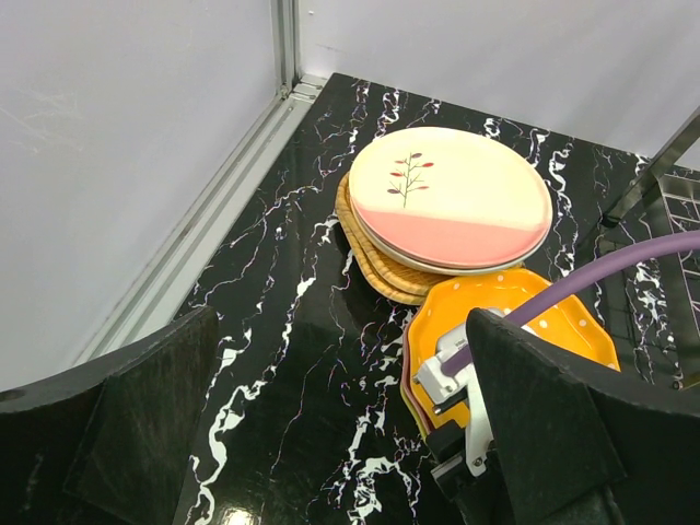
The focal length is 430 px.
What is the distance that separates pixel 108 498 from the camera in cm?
8.1

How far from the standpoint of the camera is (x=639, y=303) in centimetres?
49.3

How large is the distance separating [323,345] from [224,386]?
0.102 metres

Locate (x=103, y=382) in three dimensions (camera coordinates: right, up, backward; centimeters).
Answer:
(-4.8, -2.2, -8.2)

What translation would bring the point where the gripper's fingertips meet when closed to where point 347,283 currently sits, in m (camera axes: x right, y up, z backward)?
(-0.003, 0.000, -0.328)

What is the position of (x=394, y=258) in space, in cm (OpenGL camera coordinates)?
(4.2, 0.8, -42.1)

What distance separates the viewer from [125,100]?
1.314 feet

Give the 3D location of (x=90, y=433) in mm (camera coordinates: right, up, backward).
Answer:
(-46, -30, -74)

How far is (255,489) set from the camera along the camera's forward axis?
1.168ft

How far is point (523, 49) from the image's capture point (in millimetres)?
587

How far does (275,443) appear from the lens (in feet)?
1.238

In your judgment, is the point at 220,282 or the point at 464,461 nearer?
the point at 464,461

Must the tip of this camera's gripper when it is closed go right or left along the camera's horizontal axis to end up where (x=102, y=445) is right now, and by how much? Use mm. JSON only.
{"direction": "left", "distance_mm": 44}

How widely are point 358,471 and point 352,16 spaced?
60.5 cm

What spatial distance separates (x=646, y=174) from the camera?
50.0 centimetres

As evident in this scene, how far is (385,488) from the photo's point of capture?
1.196 feet

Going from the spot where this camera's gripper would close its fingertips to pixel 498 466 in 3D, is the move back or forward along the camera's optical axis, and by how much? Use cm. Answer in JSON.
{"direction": "forward", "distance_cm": 7.3}

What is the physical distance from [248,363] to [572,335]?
313mm

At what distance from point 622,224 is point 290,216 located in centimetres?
43.8

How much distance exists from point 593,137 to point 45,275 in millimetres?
734

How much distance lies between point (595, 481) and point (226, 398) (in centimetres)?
36.9

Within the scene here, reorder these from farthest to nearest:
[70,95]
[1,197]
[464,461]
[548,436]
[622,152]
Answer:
1. [622,152]
2. [70,95]
3. [1,197]
4. [464,461]
5. [548,436]

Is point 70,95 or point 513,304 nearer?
point 70,95

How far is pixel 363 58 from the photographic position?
2.214 feet

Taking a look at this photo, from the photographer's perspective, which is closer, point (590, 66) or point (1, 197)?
point (1, 197)

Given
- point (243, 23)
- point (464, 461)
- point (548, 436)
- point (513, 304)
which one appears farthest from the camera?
point (243, 23)

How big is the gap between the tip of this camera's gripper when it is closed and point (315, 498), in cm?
27.3
